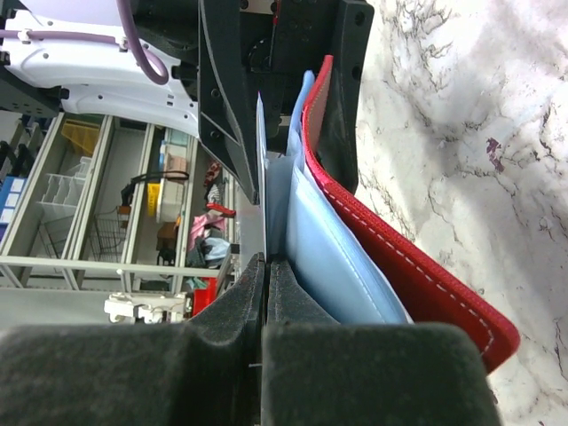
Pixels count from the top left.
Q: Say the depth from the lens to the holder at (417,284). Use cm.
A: around 9.1 cm
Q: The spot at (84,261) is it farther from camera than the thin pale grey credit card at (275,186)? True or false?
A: true
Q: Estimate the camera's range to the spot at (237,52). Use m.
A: around 0.191 m
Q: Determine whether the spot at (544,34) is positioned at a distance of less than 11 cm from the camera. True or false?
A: false
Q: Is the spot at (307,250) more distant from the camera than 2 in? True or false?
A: true
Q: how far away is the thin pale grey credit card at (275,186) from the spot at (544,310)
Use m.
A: around 0.159 m
